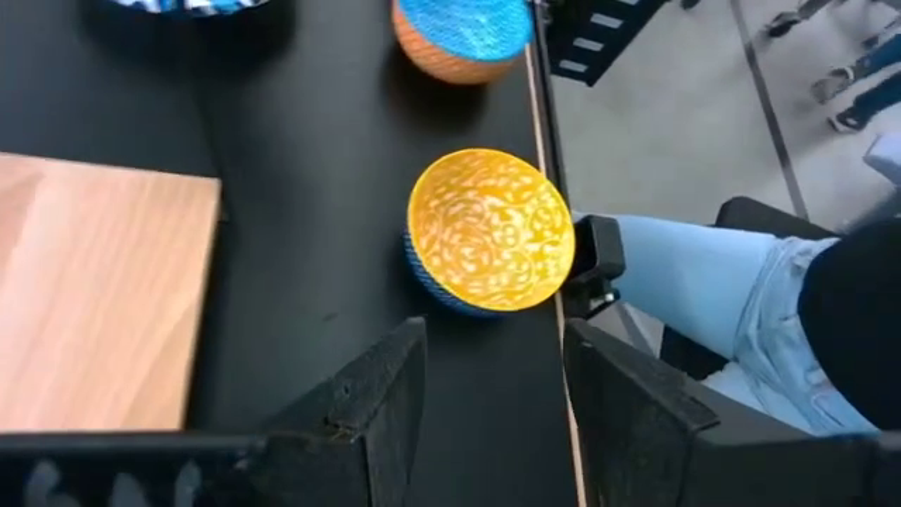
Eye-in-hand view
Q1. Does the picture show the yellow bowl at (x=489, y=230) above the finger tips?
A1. yep

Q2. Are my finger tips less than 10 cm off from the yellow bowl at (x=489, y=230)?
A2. nope

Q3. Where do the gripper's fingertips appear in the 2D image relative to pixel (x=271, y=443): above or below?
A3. above

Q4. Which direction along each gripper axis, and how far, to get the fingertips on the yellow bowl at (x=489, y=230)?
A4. 1.6 cm right; 4.7 cm down; 25.0 cm forward

